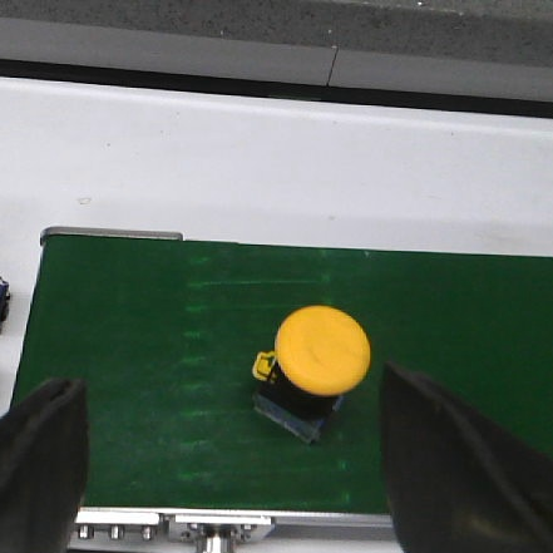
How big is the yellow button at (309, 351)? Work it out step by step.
Physical size ≈ 4.0 cm
Opposite edges: (276, 351), (370, 351)
Apparent size = 370 - 276 = 94 px
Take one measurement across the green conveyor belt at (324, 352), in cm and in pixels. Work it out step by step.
Physical size ≈ 14.1 cm
Opposite edges: (321, 511), (327, 249)
Apparent size = sqrt((327 - 321)^2 + (511 - 249)^2) = 262 px
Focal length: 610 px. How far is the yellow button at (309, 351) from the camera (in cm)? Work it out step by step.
Depth = focal length * physical size / apparent size = 610 * 4.0 / 94 = 26.0 cm
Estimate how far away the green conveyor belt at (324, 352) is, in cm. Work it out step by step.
Depth = focal length * physical size / apparent size = 610 * 14.1 / 262 = 32.8 cm
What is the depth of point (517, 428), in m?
0.311
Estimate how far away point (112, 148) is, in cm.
46.9
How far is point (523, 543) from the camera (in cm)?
7.2
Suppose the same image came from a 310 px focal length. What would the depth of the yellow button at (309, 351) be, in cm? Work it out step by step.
Depth = focal length * physical size / apparent size = 310 * 4.0 / 94 = 13.2 cm
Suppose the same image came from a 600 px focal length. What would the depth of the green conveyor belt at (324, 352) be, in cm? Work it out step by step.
Depth = focal length * physical size / apparent size = 600 * 14.1 / 262 = 32.3 cm
